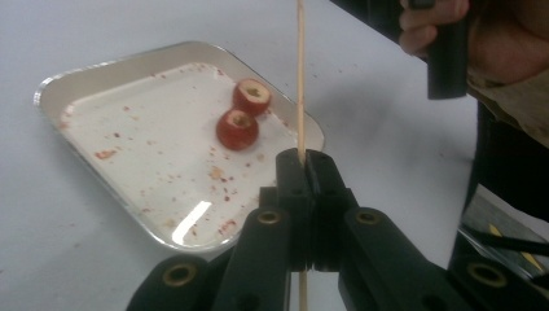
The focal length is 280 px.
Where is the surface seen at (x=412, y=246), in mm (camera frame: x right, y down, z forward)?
(30, 20, 61)

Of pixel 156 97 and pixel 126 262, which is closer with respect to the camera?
pixel 126 262

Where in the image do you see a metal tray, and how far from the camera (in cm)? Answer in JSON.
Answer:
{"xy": [86, 71], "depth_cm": 18.4}

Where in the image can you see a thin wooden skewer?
(299, 78)

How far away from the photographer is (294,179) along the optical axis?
0.302 feet

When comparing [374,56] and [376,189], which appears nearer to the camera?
[376,189]

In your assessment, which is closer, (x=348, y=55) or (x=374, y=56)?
(x=348, y=55)

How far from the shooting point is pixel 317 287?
0.540 feet

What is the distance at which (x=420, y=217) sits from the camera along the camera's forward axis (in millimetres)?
230

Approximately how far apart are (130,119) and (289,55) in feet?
0.65

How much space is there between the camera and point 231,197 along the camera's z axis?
7.03 inches

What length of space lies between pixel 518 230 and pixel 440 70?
180.5 cm

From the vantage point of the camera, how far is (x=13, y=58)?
192 mm

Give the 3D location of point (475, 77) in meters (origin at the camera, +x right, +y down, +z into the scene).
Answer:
(0.146, -0.057, 0.203)

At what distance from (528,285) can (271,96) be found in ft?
0.69

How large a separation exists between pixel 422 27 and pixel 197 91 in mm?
168

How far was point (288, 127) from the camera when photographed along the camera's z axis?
0.24 meters

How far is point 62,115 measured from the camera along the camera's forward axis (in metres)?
0.17

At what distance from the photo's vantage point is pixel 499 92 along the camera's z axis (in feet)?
0.66
